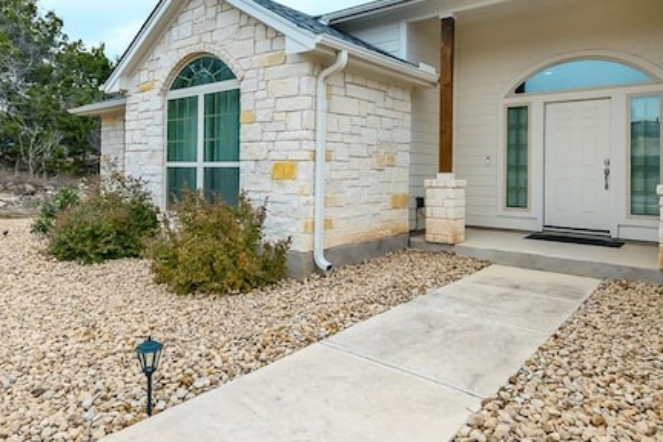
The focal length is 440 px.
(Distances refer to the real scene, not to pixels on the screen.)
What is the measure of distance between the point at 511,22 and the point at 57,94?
46.9ft

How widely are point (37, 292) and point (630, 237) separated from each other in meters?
7.99

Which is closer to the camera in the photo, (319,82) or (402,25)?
(319,82)

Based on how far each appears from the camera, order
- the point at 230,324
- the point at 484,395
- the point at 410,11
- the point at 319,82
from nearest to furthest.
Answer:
the point at 484,395 → the point at 230,324 → the point at 319,82 → the point at 410,11

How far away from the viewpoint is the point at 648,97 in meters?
6.74

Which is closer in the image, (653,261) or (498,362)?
(498,362)

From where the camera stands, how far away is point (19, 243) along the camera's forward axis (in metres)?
6.84

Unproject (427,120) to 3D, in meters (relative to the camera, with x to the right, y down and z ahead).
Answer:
(1.67, -1.80, 7.83)

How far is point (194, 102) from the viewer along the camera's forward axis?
20.6ft

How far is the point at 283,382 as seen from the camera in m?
2.84

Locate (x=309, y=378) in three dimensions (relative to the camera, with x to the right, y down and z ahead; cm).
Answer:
(-16, 100, 292)

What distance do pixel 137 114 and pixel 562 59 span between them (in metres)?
6.97

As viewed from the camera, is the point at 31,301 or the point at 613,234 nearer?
the point at 31,301

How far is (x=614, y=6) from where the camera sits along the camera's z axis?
671 centimetres

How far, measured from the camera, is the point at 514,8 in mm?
6768

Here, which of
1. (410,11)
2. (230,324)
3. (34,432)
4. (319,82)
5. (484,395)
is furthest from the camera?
(410,11)

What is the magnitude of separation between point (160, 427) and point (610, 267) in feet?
17.3

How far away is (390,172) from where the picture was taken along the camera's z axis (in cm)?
656

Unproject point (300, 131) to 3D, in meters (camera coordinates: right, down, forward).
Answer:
(-0.39, -1.08, 5.13)

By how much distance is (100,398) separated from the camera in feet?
8.47

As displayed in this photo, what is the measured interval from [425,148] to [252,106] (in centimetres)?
357

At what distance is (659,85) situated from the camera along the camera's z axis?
6.62 meters

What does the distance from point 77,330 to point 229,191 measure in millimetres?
2813
